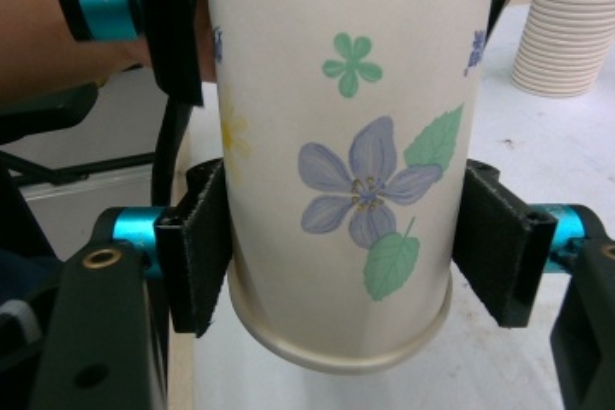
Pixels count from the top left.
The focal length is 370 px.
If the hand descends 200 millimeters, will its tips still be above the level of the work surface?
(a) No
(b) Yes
a
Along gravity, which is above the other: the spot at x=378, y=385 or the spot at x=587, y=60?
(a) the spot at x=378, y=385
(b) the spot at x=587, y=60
b
